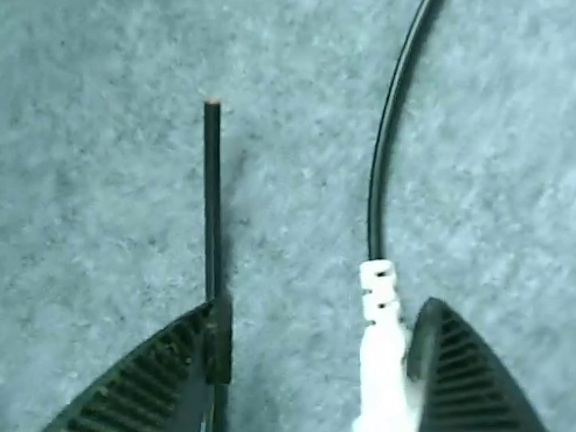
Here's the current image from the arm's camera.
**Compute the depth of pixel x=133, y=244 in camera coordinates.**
14.2cm.

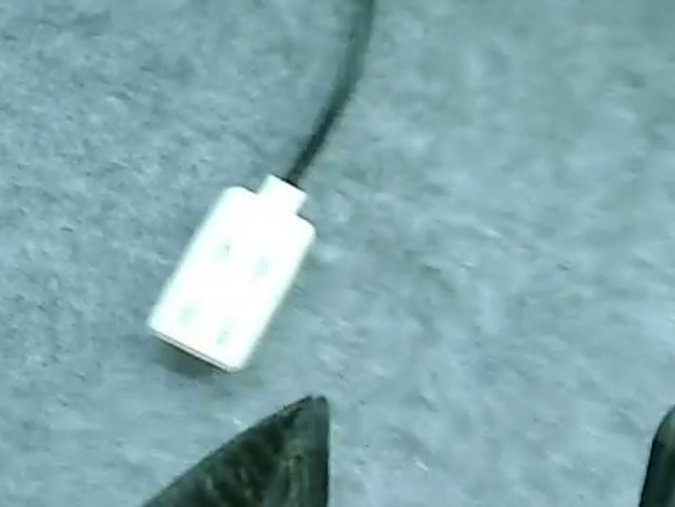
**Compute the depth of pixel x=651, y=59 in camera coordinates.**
23.9cm.

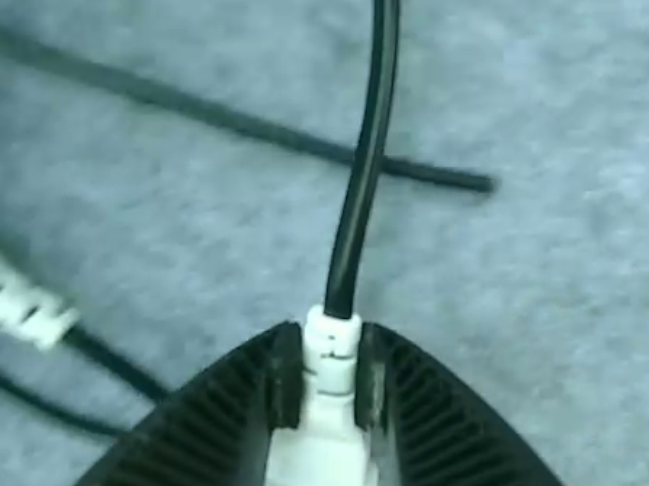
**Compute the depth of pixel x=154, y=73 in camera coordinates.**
12.1cm.

